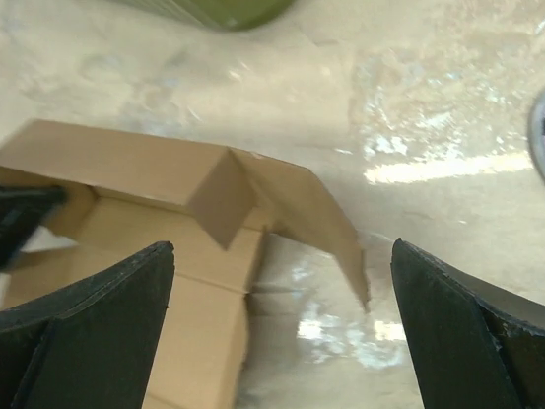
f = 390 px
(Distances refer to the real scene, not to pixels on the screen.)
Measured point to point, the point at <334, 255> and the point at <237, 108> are 14.2 centimetres apart.
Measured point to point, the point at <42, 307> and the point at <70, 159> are 19.1 centimetres apart.
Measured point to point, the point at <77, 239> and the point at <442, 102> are 31.5 centimetres apart.
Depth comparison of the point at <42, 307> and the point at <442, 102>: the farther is the point at <442, 102>.
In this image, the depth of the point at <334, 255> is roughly 27.7 centimetres.
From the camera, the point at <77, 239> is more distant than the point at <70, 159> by 9.2 centimetres.
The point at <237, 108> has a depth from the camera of 31.7 centimetres.
